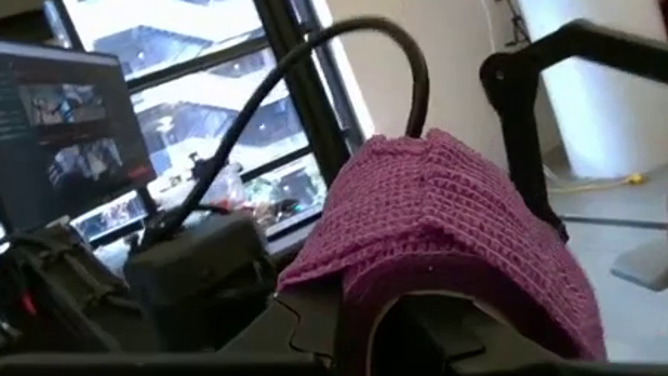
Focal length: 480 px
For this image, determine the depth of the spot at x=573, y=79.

About 289.4 cm.

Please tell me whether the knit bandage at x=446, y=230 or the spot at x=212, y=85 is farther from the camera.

The spot at x=212, y=85.

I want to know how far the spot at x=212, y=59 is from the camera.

About 293.3 cm.

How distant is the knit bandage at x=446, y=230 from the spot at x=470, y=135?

About 324.6 cm.

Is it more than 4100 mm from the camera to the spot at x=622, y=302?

No.

